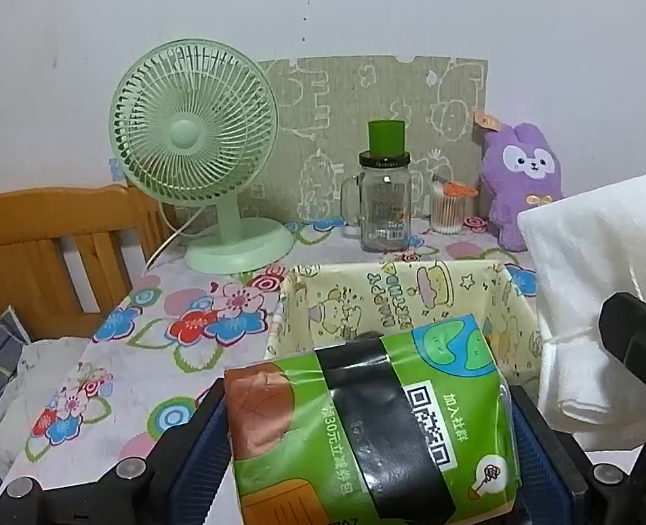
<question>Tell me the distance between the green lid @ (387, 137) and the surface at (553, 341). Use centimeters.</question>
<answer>46.3 cm</answer>
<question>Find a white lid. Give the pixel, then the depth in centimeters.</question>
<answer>not in view</answer>
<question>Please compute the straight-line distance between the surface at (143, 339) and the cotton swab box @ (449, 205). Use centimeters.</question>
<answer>47.7 cm</answer>
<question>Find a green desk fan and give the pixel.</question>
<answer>(196, 148)</answer>
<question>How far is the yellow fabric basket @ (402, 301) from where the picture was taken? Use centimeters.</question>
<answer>37.0 cm</answer>
